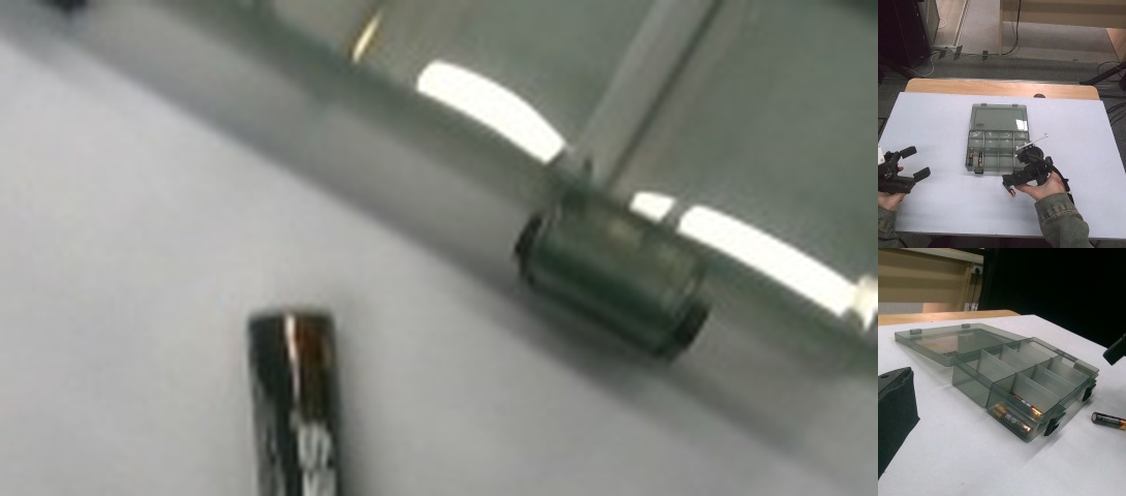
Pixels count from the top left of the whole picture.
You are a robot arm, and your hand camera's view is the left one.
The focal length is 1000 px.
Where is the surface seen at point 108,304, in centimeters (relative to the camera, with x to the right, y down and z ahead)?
(-5.7, 1.0, 16.9)

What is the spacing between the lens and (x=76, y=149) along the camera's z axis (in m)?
0.175

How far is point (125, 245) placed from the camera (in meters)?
0.170

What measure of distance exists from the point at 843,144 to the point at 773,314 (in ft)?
0.163

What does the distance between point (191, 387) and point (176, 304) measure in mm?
14

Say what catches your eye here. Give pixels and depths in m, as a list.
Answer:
- single loose battery (300, 470): 0.147 m

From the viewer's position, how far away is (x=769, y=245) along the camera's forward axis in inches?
6.19

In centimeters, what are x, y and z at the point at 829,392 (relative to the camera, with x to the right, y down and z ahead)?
(5.9, 2.2, 15.2)

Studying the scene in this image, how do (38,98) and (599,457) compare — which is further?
(38,98)

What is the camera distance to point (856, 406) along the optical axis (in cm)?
15.2

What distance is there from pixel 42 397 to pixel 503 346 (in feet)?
0.261

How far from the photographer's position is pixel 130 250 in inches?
6.70

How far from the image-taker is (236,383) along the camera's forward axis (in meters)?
0.163

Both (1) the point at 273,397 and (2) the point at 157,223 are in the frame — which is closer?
(1) the point at 273,397

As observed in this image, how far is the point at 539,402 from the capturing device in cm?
15.7

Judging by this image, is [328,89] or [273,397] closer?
[273,397]

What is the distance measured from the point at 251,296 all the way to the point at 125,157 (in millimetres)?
34

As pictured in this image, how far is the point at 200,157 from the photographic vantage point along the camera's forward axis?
6.76 inches
